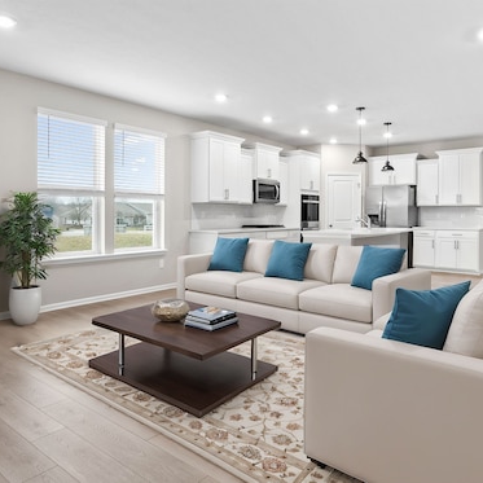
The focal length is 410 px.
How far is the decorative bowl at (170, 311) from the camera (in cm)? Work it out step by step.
Edges: (151, 310), (189, 310)
Actual size ≈ 26.5 cm
Size in pixels = 189 - 151 = 38 px
Distance = focal length · actual size / size in pixels = 410 · 26.5 / 38 = 285.9 cm
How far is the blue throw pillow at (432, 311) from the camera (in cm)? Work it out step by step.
Edges: (382, 337), (470, 281)
Actual size ≈ 42.4 cm
Size in pixels = √((470 - 382)² + (337 - 281)²) = 104 px
Distance = focal length · actual size / size in pixels = 410 · 42.4 / 104 = 167.2 cm
